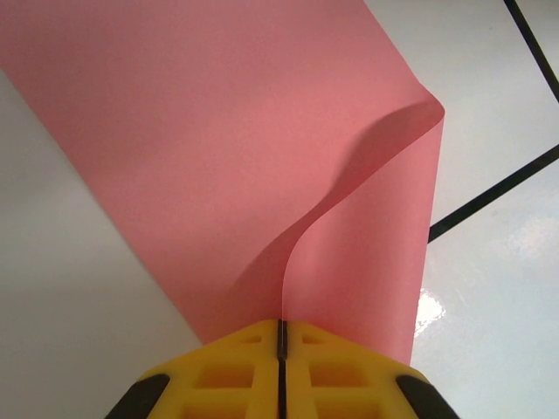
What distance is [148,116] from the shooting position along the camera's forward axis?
0.09 metres

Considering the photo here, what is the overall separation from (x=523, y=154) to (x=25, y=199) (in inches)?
5.82

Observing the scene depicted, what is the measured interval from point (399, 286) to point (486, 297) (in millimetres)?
31

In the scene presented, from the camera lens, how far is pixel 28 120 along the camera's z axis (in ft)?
0.30

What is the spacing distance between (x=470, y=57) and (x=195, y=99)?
0.287 ft

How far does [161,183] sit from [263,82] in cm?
4.1

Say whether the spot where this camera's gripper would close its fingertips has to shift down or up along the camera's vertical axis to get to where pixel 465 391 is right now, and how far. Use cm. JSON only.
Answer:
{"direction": "down", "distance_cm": 2.1}

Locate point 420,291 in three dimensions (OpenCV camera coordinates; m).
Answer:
(0.043, 0.024, 0.104)

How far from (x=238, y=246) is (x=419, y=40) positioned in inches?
3.34

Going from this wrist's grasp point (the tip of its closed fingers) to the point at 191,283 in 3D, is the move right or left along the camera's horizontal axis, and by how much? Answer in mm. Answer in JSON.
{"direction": "left", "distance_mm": 25}

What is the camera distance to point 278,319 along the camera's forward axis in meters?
0.09

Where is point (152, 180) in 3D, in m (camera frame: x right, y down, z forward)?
(-0.034, -0.009, 0.094)

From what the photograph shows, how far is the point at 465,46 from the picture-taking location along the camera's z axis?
0.11 metres

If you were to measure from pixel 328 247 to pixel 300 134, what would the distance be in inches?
1.32

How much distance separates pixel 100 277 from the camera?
0.300 feet

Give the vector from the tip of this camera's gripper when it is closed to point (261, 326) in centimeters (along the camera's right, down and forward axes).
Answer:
(-0.5, -0.6, -0.8)

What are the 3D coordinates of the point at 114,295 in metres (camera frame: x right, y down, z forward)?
(-0.043, 0.022, 0.092)

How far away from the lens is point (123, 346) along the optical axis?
0.09m

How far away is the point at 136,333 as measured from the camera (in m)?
0.09

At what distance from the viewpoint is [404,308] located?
101 mm

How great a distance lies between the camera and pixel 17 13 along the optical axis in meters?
0.09

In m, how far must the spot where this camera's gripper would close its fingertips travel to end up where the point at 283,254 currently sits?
0.02
